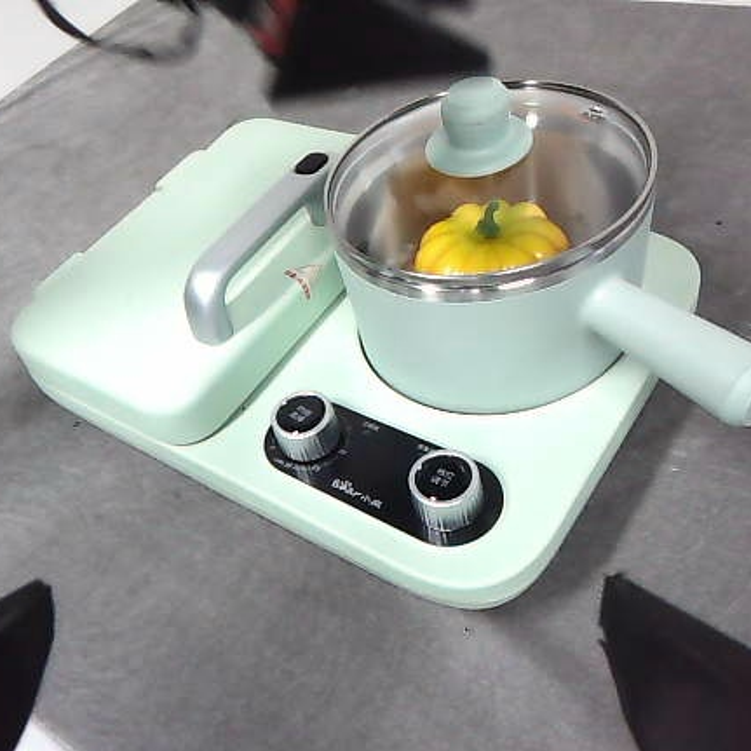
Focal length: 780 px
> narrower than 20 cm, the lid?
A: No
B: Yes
B: Yes
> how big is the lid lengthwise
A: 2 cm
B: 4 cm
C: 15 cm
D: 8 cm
C: 15 cm
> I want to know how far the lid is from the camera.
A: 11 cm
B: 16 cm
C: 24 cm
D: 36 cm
D: 36 cm
